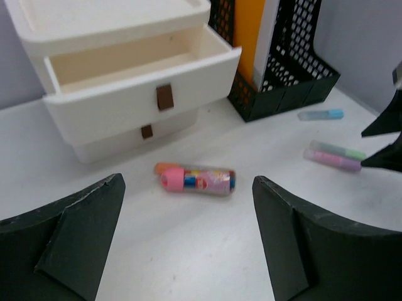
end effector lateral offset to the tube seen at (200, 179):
11 mm right
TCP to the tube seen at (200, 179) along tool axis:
158 mm
